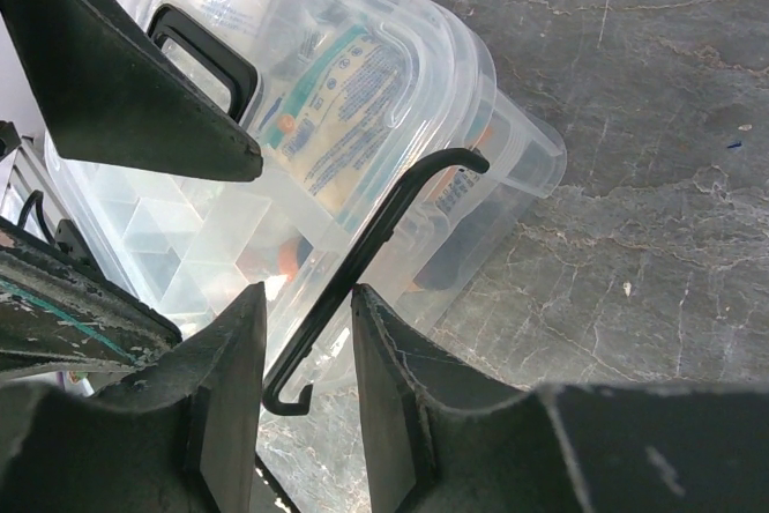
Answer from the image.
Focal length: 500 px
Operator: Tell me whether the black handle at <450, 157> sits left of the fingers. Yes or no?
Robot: no
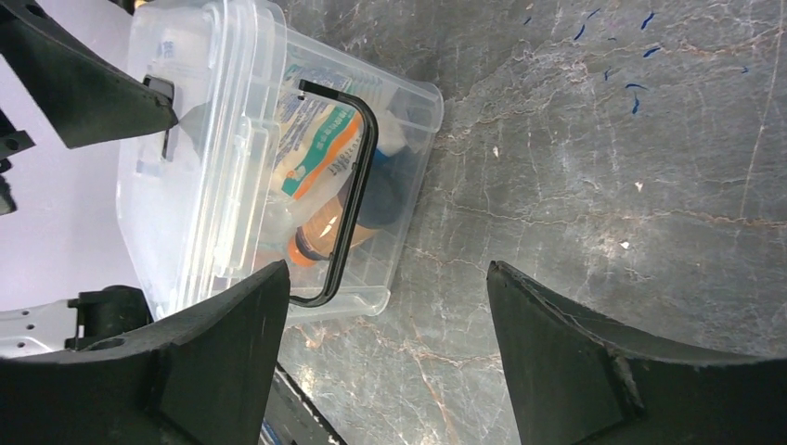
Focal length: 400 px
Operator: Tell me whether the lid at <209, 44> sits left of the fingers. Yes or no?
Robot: yes
